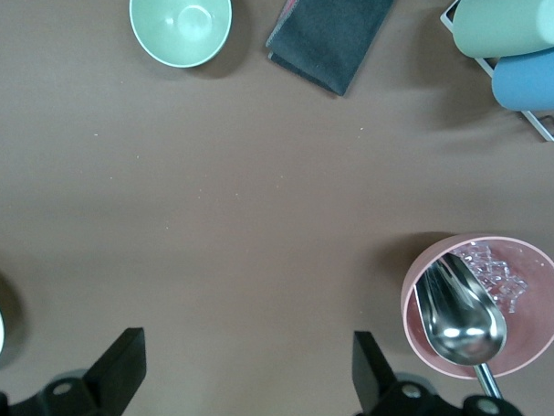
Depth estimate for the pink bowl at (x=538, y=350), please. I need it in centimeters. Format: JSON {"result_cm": 45.3}
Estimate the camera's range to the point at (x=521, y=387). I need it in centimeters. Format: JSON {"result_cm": 56.5}
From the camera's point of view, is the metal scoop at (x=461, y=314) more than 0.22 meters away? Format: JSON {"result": true}
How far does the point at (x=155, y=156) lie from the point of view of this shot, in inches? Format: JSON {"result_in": 19.7}
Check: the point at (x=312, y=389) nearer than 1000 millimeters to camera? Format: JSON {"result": true}
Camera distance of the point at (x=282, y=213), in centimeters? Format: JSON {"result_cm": 51.3}
